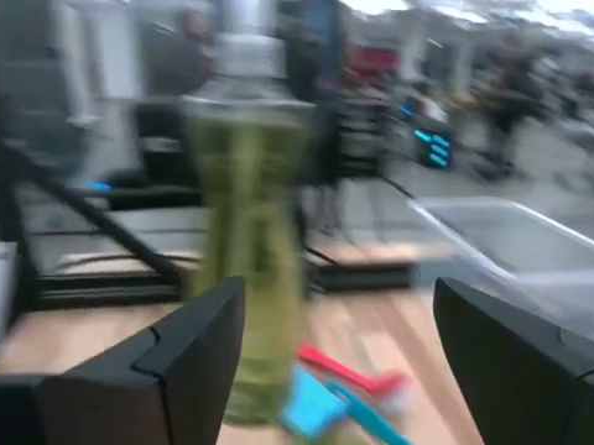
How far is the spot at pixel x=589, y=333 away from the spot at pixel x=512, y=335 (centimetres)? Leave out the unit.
52.1

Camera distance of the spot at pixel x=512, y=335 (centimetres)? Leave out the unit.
7.2

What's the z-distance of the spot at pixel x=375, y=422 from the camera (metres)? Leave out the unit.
0.400

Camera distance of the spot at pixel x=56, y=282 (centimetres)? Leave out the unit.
61.6

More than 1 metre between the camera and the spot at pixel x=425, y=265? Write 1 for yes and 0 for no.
0

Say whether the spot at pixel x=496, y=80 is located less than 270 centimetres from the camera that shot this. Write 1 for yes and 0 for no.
0

